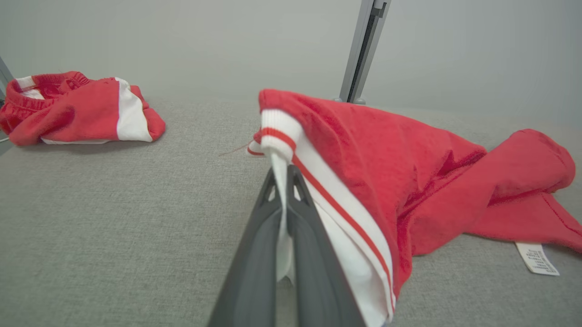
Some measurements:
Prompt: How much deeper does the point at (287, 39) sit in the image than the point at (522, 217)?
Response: roughly 15.1 in

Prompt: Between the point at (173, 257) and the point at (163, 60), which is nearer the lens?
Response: the point at (173, 257)

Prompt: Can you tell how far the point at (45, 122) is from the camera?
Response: roughly 9.3 in

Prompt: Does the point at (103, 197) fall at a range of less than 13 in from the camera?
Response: yes

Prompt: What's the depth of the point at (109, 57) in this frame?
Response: roughly 23.2 in

